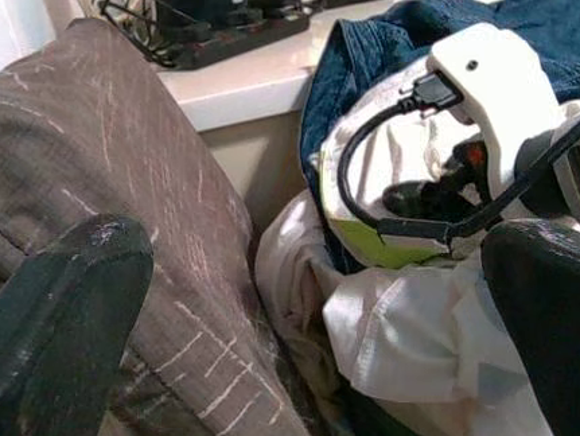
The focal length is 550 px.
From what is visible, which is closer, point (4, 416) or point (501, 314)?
point (4, 416)

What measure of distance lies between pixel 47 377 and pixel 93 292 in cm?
1.5

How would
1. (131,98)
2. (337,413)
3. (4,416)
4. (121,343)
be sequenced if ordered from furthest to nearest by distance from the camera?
(337,413) > (131,98) > (121,343) > (4,416)

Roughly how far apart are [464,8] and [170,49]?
36.9 centimetres

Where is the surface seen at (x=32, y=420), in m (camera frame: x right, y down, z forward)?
(-0.029, 0.023, 0.062)

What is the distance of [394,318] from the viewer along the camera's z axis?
1.025 ft

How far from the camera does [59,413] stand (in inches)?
2.69

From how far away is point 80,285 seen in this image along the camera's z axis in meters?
0.071

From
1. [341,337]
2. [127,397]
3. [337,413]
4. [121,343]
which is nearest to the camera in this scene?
[121,343]

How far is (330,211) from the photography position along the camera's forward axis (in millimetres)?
396

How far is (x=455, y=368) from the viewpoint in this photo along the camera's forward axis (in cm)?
31.0

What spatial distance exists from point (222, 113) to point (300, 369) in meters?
0.273

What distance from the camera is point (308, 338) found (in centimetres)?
48.3

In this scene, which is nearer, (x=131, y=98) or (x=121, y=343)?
(x=121, y=343)

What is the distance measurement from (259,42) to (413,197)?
1.452 ft

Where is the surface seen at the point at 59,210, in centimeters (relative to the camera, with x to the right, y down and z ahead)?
(-9.2, -0.3, 21.6)

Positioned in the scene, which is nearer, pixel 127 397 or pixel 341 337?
pixel 127 397

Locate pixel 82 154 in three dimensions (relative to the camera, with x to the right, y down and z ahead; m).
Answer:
(-0.086, -0.026, 0.223)

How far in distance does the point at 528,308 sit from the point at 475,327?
0.739 ft

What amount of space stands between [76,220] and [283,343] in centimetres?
29.6

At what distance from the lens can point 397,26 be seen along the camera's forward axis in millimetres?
528

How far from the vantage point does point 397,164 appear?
0.419m

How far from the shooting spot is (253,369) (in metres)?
0.285
